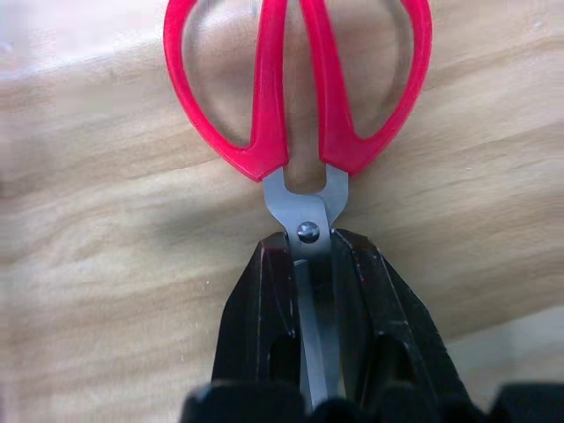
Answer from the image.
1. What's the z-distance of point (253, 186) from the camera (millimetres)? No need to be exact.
111 millimeters.
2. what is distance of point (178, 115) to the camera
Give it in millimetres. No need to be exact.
116 millimeters.
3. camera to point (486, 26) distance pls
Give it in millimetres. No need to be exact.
119 millimeters.
